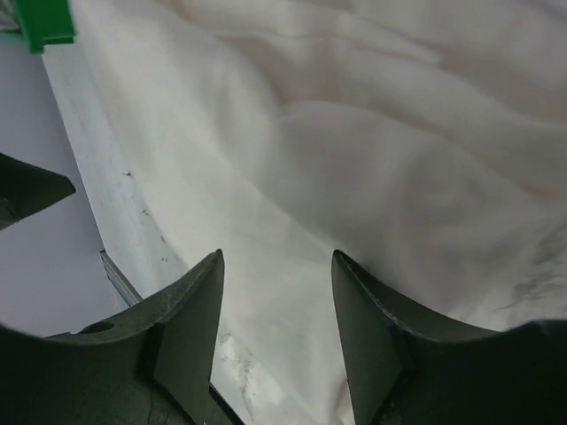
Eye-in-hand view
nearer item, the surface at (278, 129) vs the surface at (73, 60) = surface at (278, 129)
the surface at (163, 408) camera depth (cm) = 7.3
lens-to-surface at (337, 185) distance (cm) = 14.3
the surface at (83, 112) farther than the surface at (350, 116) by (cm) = 32.9
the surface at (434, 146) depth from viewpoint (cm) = 11.7
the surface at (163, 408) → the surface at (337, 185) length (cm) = 10.1
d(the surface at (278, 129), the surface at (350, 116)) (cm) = 3.4
